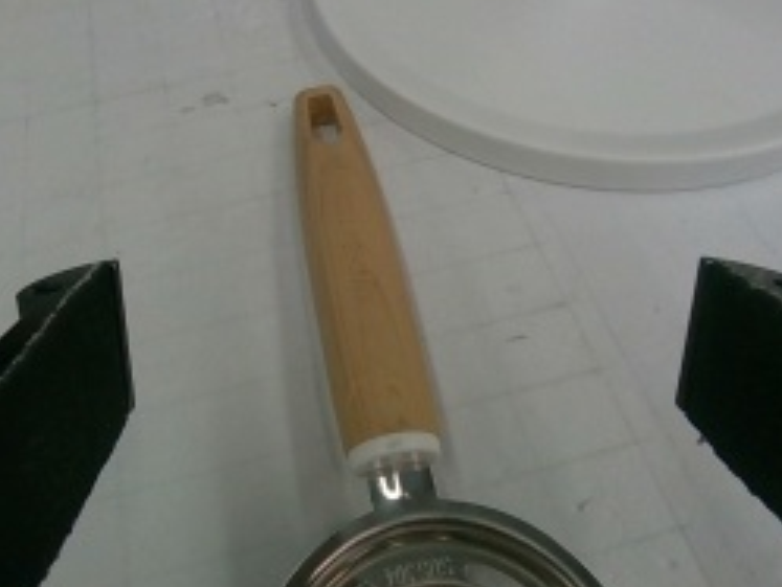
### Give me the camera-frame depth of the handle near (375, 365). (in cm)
15.0

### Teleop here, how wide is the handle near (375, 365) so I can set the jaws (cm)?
2.2

